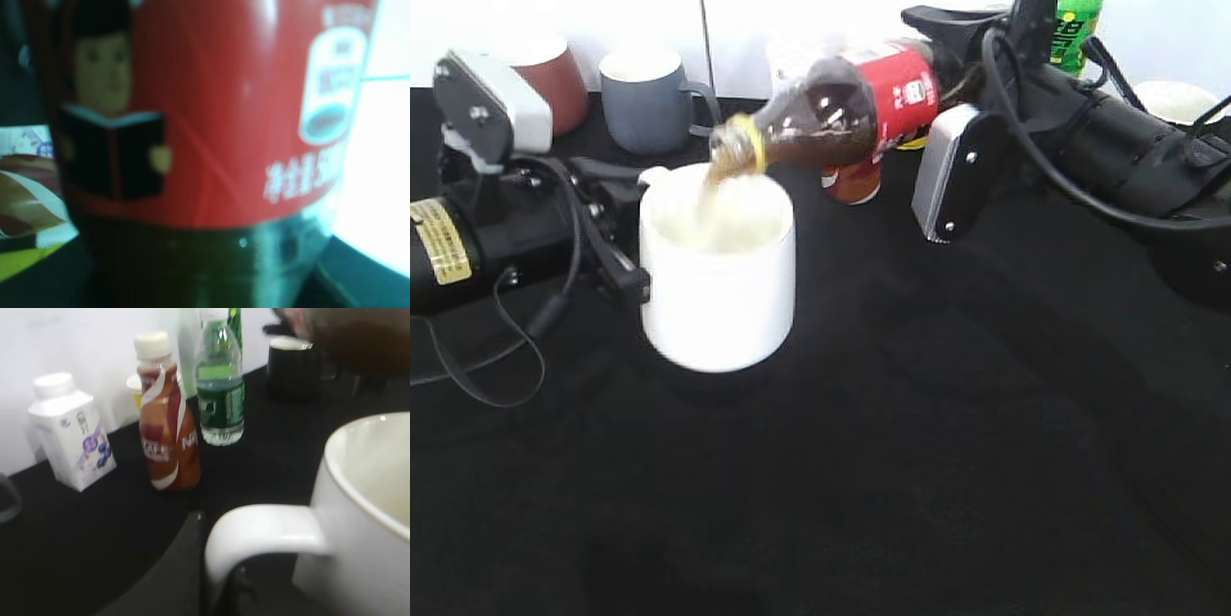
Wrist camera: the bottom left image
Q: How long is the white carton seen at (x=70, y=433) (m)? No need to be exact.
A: Looks like 0.12 m.
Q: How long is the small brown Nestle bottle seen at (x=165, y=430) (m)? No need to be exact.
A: Looks like 0.15 m.
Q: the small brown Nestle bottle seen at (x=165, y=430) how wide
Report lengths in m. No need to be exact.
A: I'd estimate 0.05 m.
